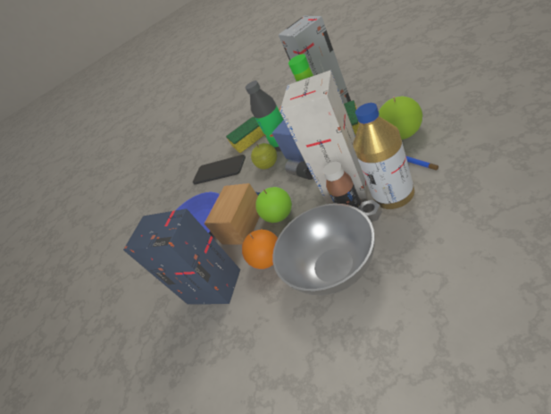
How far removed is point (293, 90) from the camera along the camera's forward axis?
0.56 metres

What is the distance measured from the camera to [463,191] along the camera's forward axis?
0.56 meters

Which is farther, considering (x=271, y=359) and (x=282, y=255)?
(x=282, y=255)

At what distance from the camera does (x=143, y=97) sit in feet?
5.44

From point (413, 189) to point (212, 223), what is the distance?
354mm

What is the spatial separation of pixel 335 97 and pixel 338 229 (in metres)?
0.20

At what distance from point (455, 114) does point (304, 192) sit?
0.32 metres

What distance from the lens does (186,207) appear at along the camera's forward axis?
837 mm

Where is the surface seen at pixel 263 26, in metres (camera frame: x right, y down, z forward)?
(-0.051, -0.788, 1.583)

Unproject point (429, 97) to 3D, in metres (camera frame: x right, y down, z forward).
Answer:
(0.317, -0.224, 0.746)

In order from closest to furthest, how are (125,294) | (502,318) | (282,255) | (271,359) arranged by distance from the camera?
(502,318) < (271,359) < (282,255) < (125,294)

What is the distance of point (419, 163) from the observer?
62.6 cm

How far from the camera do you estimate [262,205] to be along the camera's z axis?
2.155 ft

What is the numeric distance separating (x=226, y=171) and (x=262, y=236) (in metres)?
0.34

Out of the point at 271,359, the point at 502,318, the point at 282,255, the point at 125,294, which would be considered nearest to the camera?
the point at 502,318

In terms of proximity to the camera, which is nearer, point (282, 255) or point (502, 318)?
point (502, 318)

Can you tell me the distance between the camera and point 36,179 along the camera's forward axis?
154.1cm

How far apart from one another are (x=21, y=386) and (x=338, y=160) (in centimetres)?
73.5

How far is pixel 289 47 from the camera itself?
768 millimetres

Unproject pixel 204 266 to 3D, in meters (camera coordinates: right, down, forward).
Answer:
(-0.111, 0.092, 0.562)

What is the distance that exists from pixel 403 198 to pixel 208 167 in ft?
1.73

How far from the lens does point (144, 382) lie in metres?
0.58
